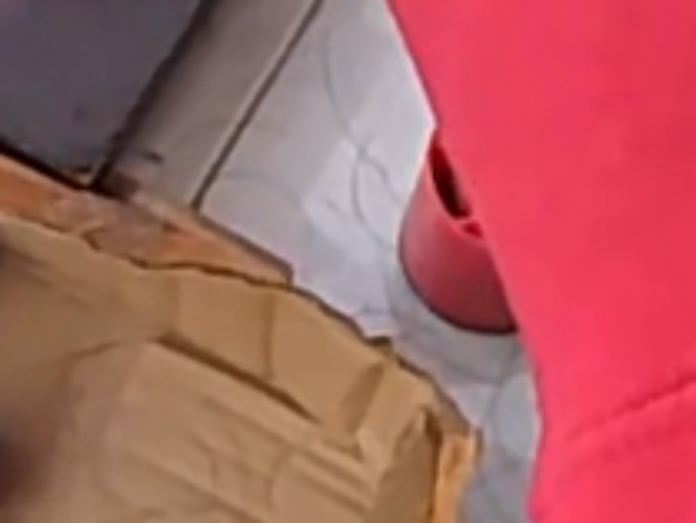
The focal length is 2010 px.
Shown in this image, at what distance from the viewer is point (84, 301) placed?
0.740 metres

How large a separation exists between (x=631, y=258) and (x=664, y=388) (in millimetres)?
12

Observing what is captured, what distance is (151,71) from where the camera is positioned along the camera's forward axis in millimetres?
704

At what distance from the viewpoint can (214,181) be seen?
0.763 metres

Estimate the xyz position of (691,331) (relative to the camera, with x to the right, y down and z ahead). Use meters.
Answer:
(0.030, 0.006, 0.182)

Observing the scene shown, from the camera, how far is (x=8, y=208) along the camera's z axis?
623 mm

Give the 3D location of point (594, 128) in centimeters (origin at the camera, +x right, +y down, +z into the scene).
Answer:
(2.2, -1.2, 18.8)

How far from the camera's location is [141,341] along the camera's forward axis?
0.737 metres

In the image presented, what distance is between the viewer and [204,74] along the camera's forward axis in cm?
78.2

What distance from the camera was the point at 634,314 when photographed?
0.186 meters

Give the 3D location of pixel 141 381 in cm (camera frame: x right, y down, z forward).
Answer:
(-7.6, 4.4, 73.3)

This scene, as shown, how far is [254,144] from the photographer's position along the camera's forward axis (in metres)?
0.769

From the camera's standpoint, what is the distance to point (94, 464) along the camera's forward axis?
0.723 metres
